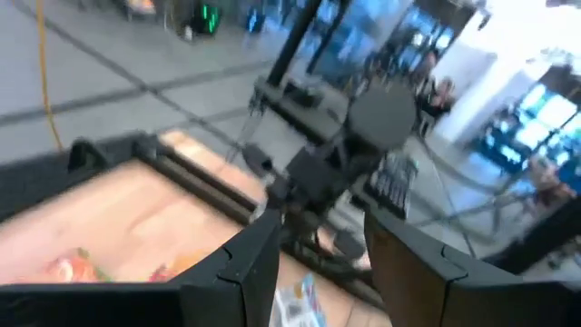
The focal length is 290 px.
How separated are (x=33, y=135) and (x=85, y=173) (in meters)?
1.54

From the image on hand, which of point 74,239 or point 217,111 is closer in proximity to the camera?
point 74,239

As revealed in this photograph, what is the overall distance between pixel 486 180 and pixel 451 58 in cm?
206.0

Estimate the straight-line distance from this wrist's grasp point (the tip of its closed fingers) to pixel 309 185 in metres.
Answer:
0.21

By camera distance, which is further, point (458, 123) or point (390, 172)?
point (458, 123)

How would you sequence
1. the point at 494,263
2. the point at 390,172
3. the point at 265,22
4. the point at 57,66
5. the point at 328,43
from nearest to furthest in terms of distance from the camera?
1. the point at 494,263
2. the point at 328,43
3. the point at 390,172
4. the point at 57,66
5. the point at 265,22

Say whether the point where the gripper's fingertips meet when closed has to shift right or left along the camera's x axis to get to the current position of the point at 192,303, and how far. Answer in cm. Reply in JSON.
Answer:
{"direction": "left", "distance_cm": 2.3}

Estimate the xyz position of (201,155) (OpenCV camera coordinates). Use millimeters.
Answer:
(-233, -28, 747)

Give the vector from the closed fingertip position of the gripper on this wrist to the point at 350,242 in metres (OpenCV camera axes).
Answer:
(0.051, 0.062, 0.203)

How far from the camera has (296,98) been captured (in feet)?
3.27

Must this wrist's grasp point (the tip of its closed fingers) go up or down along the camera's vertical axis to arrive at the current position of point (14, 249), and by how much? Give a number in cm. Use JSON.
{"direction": "down", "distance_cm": 9.0}

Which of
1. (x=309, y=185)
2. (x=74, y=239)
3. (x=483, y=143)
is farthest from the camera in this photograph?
(x=483, y=143)

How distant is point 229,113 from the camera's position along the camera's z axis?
3.00m

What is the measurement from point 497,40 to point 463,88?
30.43 inches

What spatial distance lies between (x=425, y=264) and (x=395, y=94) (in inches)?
10.09

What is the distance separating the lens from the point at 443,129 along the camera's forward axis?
486.2 cm

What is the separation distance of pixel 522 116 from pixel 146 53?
5.30m

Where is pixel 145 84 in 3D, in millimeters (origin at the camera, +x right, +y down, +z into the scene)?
(-1329, -746, 2638)

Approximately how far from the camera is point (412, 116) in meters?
0.29

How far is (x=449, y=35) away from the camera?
4.26 metres

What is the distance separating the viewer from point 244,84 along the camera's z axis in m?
3.93

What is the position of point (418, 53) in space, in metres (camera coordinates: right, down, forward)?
(1.888, -1.714, 4.413)

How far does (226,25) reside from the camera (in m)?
5.61

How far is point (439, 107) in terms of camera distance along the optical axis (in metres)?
4.74

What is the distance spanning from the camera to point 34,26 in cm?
245.4

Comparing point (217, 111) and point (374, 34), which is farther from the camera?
point (217, 111)

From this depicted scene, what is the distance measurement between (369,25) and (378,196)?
0.58 meters
